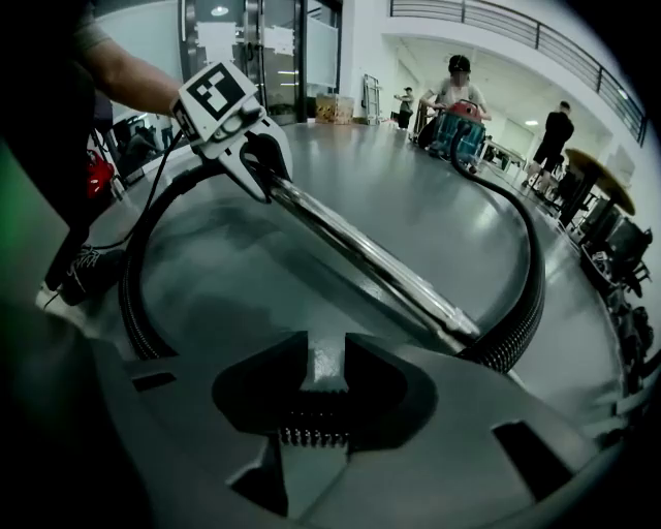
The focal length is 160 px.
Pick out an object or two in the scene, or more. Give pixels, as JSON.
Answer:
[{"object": "vacuum cleaner", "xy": [459, 133]}]

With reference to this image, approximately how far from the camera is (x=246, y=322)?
0.166 m

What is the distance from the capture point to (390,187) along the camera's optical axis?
0.417 meters

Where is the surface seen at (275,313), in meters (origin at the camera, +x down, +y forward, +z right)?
(0.066, 0.177, -0.061)

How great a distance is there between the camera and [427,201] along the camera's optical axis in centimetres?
37.8

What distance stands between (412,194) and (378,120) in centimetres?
411.8

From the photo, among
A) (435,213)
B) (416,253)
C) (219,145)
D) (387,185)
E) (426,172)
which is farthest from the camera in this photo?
(426,172)

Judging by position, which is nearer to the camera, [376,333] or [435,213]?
[376,333]

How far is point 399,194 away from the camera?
1.277ft

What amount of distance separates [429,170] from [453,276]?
632mm

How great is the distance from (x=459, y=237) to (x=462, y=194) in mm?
330

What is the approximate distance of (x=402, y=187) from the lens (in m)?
0.425

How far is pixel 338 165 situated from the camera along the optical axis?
524mm

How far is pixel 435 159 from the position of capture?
2.627ft

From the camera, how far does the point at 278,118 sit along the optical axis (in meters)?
1.851

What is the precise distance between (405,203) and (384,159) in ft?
1.393

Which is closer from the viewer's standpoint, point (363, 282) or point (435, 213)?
point (363, 282)

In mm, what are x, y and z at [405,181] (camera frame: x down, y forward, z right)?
(-261, 464, 269)
